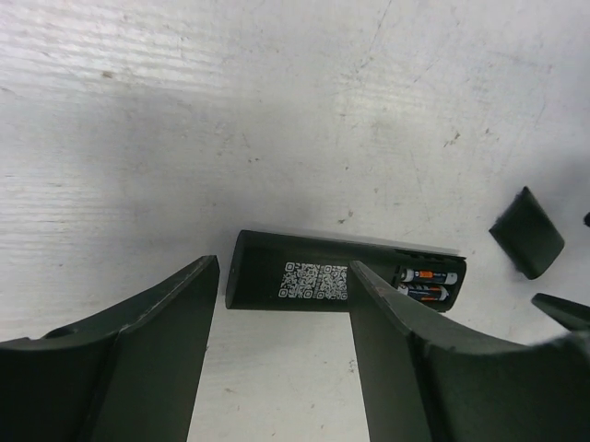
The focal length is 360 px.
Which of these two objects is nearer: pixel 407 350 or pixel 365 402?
pixel 407 350

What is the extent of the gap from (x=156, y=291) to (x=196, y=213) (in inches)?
2.56

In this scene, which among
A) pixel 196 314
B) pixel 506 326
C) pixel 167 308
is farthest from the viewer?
pixel 506 326

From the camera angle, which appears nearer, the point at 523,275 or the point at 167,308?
the point at 167,308

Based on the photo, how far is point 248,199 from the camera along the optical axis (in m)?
0.171

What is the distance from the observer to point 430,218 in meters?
0.218

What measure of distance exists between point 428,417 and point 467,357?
0.082 ft

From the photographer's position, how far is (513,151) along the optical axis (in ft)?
0.750

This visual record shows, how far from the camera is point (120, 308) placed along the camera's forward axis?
0.300ft

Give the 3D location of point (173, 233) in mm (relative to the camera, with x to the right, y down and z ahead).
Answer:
(-54, 4, 163)

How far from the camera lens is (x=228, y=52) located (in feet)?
0.489

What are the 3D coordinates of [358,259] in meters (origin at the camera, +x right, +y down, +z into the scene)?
(0.034, 0.018, 0.190)

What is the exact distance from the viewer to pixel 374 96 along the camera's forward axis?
0.591 ft

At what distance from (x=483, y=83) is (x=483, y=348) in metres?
0.190

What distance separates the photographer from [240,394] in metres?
0.204

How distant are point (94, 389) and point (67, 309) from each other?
11.3 cm

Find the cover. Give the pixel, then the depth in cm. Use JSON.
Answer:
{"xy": [526, 231], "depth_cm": 24.6}

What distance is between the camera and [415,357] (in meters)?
0.065
